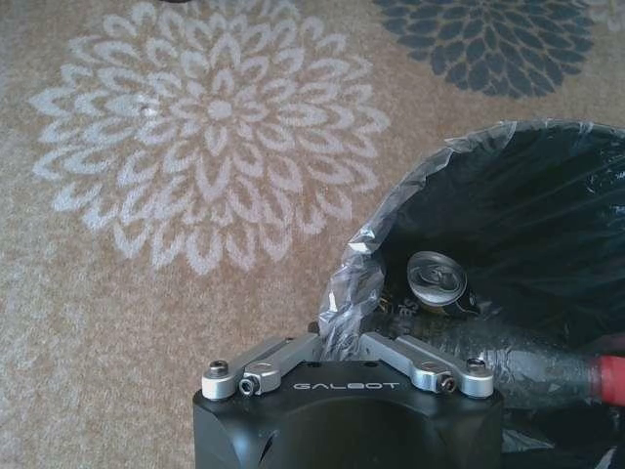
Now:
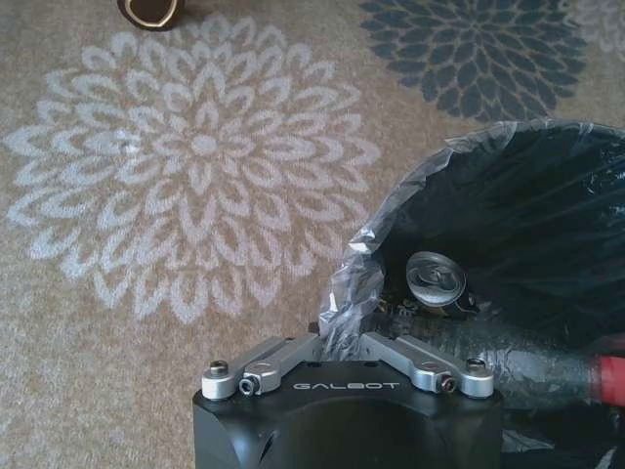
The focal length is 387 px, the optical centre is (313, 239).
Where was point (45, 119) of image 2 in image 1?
[68, 82]
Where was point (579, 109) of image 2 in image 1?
[586, 86]
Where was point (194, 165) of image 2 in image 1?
[210, 128]
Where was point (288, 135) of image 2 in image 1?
[301, 102]
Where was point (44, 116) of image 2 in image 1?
[67, 79]
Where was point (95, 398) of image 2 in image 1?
[114, 340]
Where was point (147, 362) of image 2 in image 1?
[164, 309]
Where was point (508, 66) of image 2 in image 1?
[516, 43]
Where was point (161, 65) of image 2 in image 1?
[179, 34]
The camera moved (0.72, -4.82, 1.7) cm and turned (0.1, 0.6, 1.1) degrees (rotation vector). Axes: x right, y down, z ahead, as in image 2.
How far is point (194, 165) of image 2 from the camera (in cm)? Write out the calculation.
In image 1: (210, 128)
Lens distortion: small
Corrected for the turn = (210, 128) rotated by (-0.1, -0.6, -1.1) degrees = (204, 130)
Shift in y = 130 - 165 = -35 px
Pixels from centre = 130 - 239 = -109 px
Depth = (focal length · move down - pixels from centre · move ahead) / shift = (387 · (-4.82) - (-109) · 1.7) / (-35) = (-1865.34 - (-185.3)) / (-35) = -1680.04 / (-35) = 48.0 cm
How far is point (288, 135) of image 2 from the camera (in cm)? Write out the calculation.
In image 1: (301, 102)
Lens distortion: small
Corrected for the turn = (301, 102) rotated by (-0.1, -0.6, -1.1) degrees = (294, 103)
Shift in y = 103 - 135 = -32 px
Pixels from centre = 103 - 239 = -136 px
Depth = (focal length · move down - pixels from centre · move ahead) / shift = (387 · (-4.82) - (-136) · 1.7) / (-32) = (-1865.34 - (-231.2)) / (-32) = -1634.14 / (-32) = 51.1 cm
